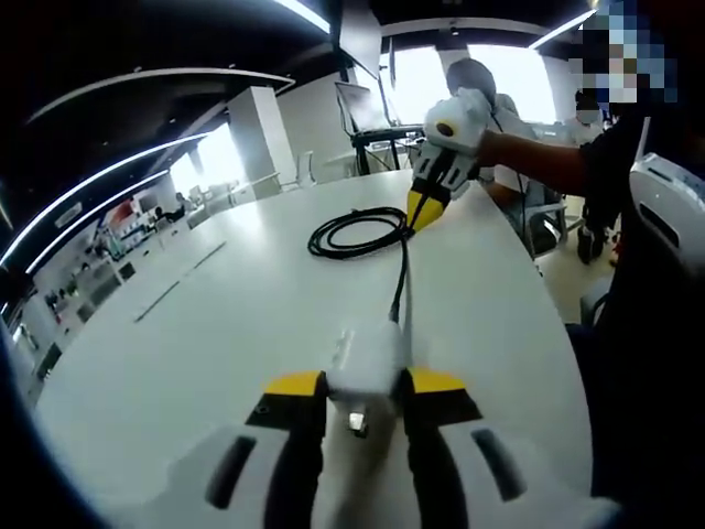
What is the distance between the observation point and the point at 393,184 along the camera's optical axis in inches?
21.98

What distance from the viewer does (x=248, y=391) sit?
14.2 centimetres

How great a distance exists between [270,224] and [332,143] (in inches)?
175.50

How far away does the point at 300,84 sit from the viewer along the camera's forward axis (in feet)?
12.386

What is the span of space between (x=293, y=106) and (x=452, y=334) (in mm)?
5379

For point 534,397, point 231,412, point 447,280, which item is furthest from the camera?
point 447,280

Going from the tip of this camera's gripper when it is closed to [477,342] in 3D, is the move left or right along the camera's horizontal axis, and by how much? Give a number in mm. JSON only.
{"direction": "right", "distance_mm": 83}

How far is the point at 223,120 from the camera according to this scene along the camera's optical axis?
3.973 metres

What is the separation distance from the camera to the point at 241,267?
34.3 cm

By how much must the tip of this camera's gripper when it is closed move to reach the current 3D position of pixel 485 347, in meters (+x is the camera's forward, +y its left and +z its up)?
(0.007, -0.086, -0.004)

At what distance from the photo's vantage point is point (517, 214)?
70.4cm

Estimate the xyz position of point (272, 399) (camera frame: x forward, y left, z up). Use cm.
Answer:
(7.4, 3.3, -5.1)

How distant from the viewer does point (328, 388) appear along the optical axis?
10.1cm

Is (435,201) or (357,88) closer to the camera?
(435,201)

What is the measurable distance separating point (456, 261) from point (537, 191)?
81.5cm

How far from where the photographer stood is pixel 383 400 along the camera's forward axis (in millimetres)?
95

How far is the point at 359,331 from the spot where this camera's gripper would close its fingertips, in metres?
0.014

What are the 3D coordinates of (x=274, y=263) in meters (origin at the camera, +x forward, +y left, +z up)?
(0.321, 0.121, 0.002)

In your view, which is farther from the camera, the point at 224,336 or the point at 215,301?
the point at 215,301

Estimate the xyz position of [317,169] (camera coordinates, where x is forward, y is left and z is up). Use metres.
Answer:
(4.538, 0.857, 2.014)

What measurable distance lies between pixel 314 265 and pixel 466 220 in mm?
214

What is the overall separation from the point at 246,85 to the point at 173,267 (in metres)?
4.572

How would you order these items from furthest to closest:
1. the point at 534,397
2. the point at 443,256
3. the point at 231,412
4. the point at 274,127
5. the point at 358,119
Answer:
the point at 274,127 → the point at 358,119 → the point at 443,256 → the point at 231,412 → the point at 534,397

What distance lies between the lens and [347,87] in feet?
2.435

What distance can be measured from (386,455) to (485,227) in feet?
0.900

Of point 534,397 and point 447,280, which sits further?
point 447,280

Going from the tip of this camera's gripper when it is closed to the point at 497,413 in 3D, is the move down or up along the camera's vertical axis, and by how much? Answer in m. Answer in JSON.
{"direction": "down", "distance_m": 0.030}
